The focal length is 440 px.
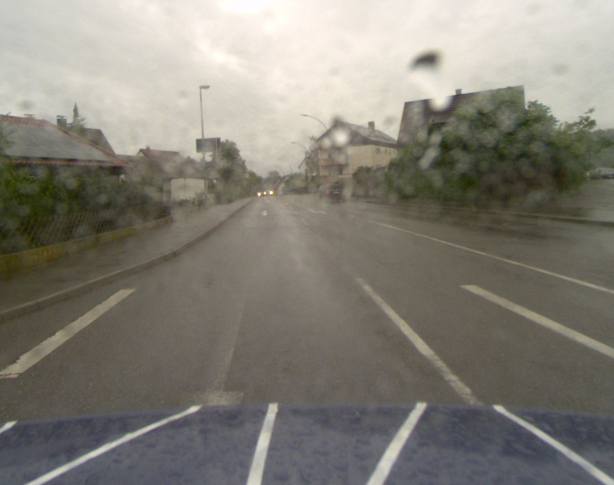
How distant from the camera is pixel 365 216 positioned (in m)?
20.1

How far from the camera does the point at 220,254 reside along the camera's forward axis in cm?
1046

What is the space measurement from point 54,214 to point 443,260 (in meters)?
8.38

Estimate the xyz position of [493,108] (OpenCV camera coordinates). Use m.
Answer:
(8.74, -6.40, 20.84)

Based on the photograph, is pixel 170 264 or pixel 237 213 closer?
pixel 170 264

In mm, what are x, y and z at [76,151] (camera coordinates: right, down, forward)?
(-10321, -4048, 18448)

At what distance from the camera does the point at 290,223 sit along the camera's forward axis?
18269 mm

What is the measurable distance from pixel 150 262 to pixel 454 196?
1888 cm

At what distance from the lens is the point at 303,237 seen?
13.0 metres

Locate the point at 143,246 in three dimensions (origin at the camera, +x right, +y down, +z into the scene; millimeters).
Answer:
(-4278, 86, 11181)

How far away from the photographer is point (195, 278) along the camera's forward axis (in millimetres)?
7913

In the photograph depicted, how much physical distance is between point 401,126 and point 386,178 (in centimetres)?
997

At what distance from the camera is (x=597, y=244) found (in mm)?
10535

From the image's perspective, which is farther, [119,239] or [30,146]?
[30,146]

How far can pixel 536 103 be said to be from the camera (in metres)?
21.3

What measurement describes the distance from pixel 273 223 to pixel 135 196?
592 centimetres

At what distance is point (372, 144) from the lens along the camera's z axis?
66741 millimetres

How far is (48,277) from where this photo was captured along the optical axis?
838cm

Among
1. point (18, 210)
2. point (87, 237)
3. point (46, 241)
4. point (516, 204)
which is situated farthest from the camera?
point (516, 204)

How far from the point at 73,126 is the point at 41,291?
41.5 metres

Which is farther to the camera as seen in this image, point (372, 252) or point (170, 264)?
point (372, 252)

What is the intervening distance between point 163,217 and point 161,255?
22.0 feet

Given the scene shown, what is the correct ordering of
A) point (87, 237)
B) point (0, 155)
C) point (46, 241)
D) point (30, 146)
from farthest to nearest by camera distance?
1. point (30, 146)
2. point (0, 155)
3. point (87, 237)
4. point (46, 241)
